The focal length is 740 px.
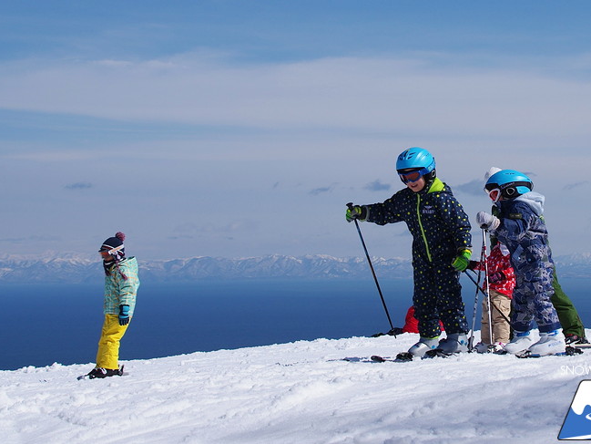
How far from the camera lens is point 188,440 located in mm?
4467

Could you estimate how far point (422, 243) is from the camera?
7242 millimetres

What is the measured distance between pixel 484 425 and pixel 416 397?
1006mm

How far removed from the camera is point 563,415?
13.0 ft

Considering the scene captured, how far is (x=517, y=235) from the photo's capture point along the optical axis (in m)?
6.91

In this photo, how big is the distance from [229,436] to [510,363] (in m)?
2.97

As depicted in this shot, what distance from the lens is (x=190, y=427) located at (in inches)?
189

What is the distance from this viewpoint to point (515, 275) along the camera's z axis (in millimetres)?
7219

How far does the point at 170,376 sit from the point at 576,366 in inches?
147

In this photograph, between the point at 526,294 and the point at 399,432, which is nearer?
the point at 399,432

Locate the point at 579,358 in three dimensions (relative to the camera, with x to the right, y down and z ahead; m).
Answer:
(2.56, 1.23, 6.60)

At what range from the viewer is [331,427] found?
14.2 ft

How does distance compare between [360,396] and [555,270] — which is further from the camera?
[555,270]

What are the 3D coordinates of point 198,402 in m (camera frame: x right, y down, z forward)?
(-0.71, 1.32, 5.41)

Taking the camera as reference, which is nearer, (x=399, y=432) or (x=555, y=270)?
(x=399, y=432)

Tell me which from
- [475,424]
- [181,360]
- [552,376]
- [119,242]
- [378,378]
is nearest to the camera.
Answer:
[475,424]

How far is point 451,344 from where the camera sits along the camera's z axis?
23.7 feet

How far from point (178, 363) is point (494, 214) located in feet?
15.5

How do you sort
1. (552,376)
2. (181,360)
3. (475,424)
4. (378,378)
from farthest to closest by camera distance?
(181,360) > (378,378) > (552,376) > (475,424)

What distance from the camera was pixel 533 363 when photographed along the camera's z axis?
20.7 feet

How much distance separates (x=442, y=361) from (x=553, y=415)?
9.14ft

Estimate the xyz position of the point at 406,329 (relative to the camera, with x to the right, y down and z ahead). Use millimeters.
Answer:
(1824, 1764, 12082)

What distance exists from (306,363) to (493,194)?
8.26 feet
